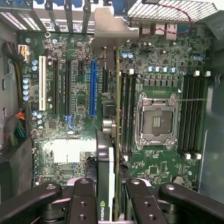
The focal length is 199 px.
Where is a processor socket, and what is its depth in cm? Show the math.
Pixel: (155, 120)
Opposite edges: (155, 144), (157, 98)
Size in pixels = √((157 − 155)² + (144 − 98)²) = 46 px
Real size ≈ 8.2 cm
Depth = focal length × real size / size in pixels = 199 × 8.2 / 46 = 35.5 cm
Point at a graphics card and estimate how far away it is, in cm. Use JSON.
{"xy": [106, 184], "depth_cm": 12.6}
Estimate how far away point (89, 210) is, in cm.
7.9
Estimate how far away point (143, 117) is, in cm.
34.5
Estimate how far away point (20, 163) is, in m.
0.256
